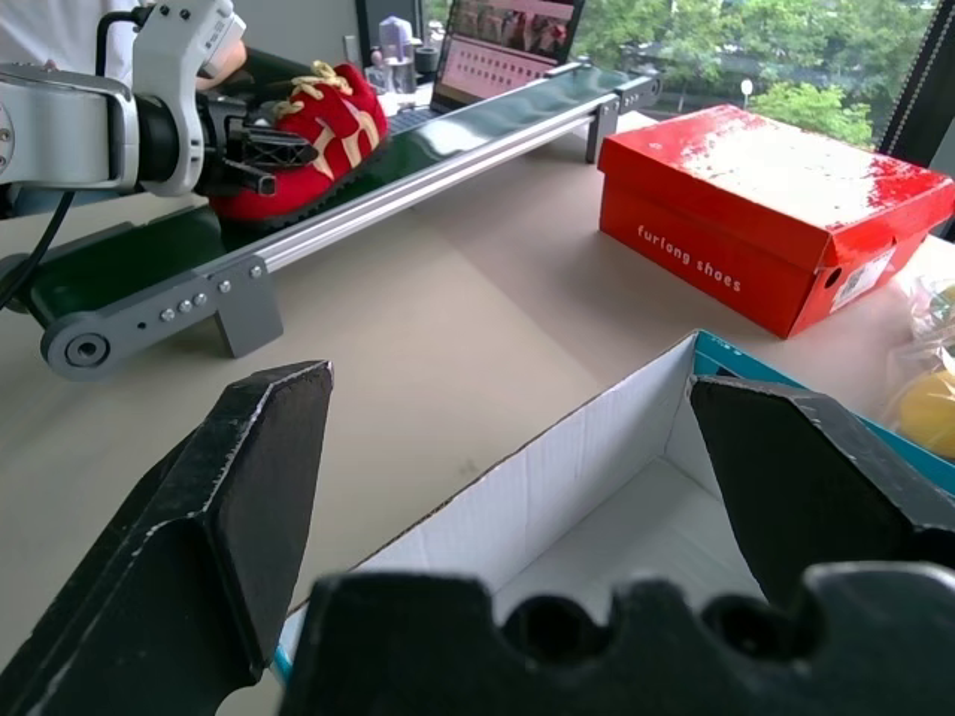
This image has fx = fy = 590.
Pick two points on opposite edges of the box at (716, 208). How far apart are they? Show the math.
Physical size ~ 23.5 cm
Opposite edges: (601, 171), (901, 268)
Apparent size = sqrt((901 - 601)**2 + (268 - 171)**2) = 315 px
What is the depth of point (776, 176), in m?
0.42
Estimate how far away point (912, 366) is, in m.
0.36
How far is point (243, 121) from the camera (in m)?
0.38
